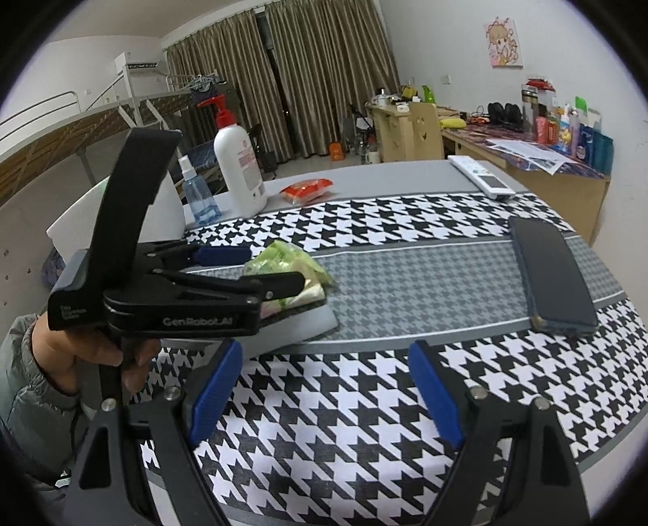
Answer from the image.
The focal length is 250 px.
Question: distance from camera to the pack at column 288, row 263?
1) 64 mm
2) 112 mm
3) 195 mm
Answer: 3

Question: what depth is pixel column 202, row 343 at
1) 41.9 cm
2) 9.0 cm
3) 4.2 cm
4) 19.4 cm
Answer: 4

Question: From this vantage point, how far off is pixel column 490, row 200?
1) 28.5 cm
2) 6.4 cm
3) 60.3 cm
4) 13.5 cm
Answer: 1

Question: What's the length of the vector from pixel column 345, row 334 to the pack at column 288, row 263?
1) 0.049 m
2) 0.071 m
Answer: 2

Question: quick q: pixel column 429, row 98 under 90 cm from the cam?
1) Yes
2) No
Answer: 2

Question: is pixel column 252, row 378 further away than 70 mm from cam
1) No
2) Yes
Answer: 2

